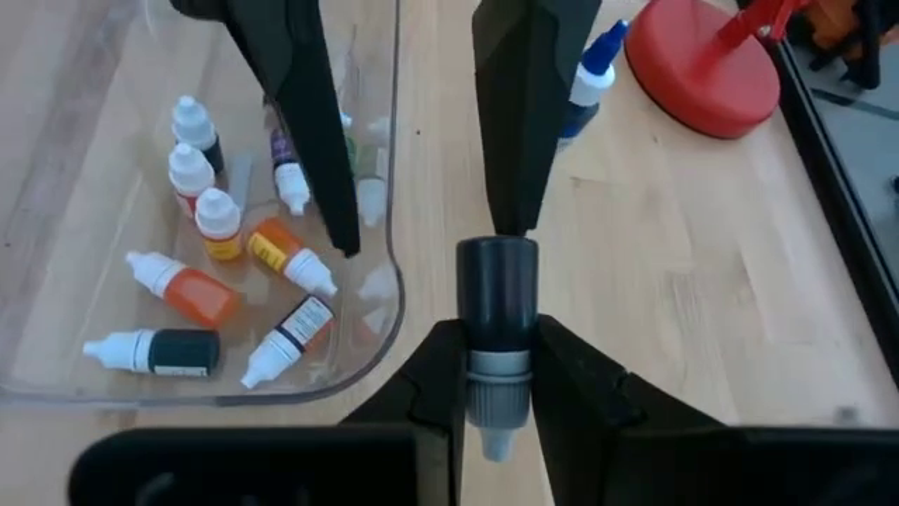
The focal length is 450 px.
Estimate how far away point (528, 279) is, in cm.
10.7
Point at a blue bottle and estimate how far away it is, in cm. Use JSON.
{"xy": [594, 78], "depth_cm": 22.7}
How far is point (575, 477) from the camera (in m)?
0.072
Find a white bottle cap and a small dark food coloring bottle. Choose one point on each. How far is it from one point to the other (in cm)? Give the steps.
White bottle cap: pixel (291, 184), depth ≈ 24.6 cm
Small dark food coloring bottle: pixel (170, 352), depth ≈ 19.0 cm
Offset in the image plane ≈ 8.5 cm
Depth offset = 24.6 - 19.0 = 5.6 cm
Straight-line distance = √(offset in the image plane² + depth offset²) = √(8.5² + 5.6²) = 10.2 cm
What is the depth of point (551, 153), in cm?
11.2
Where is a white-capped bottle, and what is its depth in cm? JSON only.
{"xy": [217, 217], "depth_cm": 19.0}
